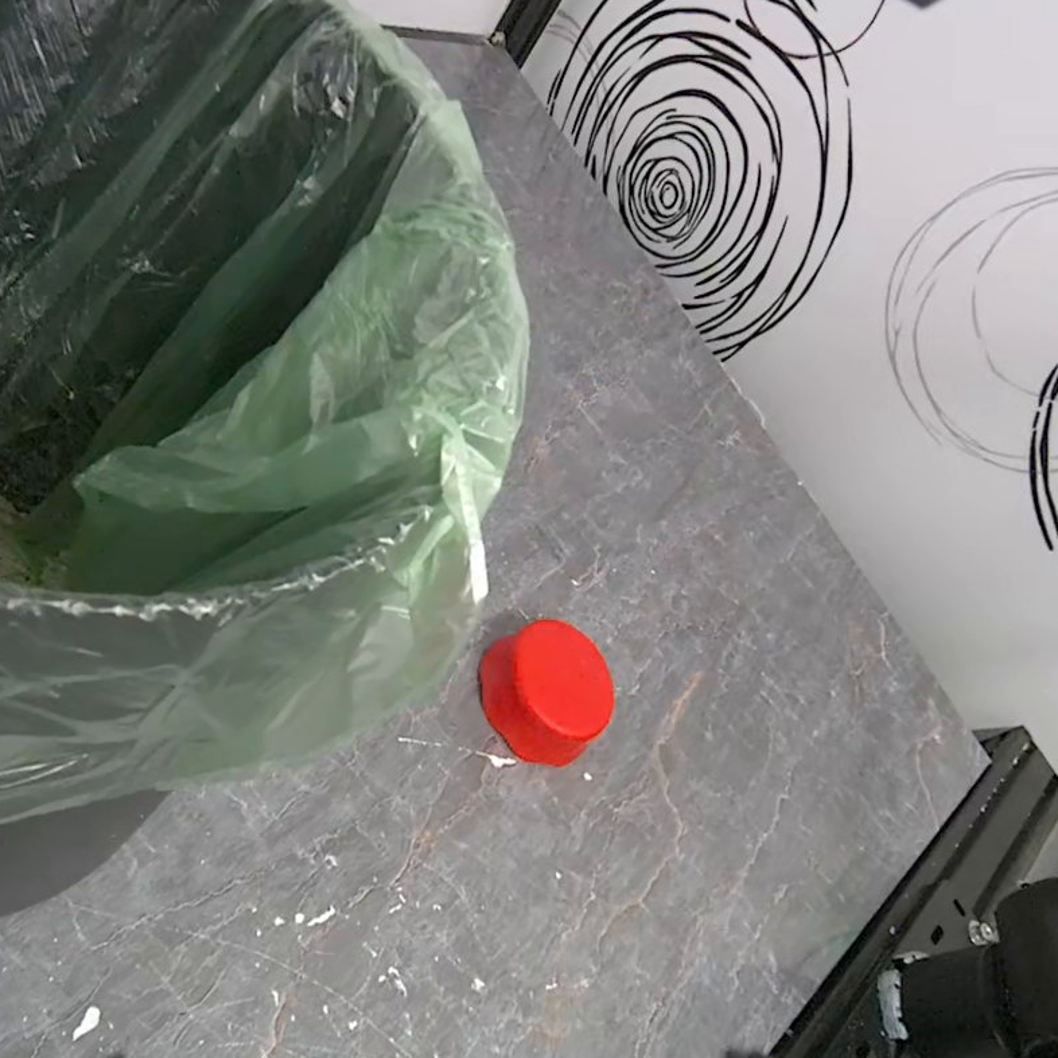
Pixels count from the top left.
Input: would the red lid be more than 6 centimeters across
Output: yep
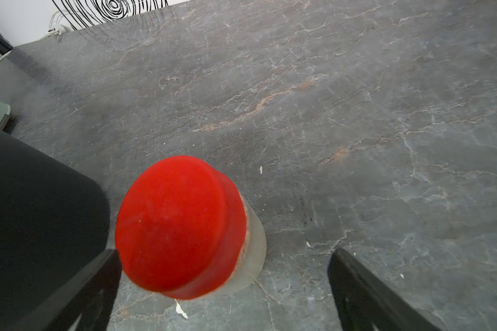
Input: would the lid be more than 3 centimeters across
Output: yep
